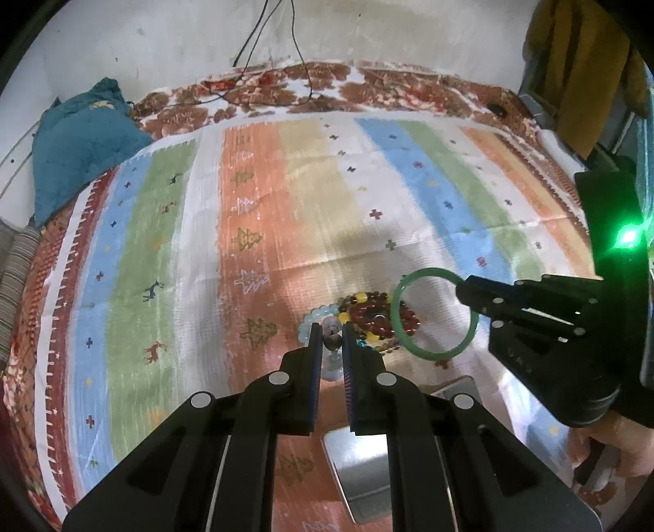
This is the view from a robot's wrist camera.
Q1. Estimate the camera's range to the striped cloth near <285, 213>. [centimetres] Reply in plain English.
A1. I'd estimate 35.5 cm.

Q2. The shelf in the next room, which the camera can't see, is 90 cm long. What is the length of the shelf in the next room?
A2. 90 cm

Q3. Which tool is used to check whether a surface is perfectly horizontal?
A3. A spirit level

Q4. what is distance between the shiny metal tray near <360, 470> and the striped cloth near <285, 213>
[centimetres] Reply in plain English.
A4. Just about 33.7 cm.

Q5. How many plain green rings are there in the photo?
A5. Just one

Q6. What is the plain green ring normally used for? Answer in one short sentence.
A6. It looks like a bangle, which is worn around the wrist as jewellery.

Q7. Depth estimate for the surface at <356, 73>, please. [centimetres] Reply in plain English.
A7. It's roughly 64.6 cm from the lens.

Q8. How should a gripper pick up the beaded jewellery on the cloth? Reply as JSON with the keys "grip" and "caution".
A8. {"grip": "close gently around a few strands and lift slowly", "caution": "avoid tugging, as the string could snap and scatter the beads"}

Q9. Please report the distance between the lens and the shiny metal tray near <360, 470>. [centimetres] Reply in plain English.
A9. That's 18.5 cm.

